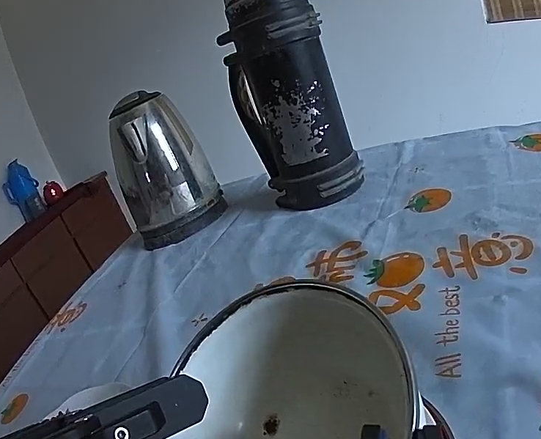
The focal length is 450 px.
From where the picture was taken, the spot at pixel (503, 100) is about 62.5 in away.
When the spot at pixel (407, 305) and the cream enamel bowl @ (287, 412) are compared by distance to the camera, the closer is the cream enamel bowl @ (287, 412).
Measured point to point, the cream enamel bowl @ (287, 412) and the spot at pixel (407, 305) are 8.0 in apart.
